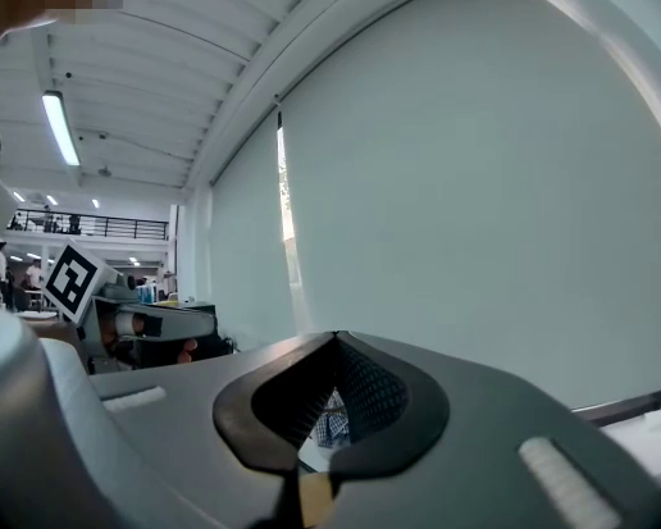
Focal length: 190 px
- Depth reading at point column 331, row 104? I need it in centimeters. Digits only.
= 86.8
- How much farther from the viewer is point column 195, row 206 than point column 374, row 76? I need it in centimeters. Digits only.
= 160.4
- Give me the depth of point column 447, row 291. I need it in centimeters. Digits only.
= 58.2
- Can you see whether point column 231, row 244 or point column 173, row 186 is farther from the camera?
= point column 173, row 186
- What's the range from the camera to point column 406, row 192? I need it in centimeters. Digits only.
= 65.1
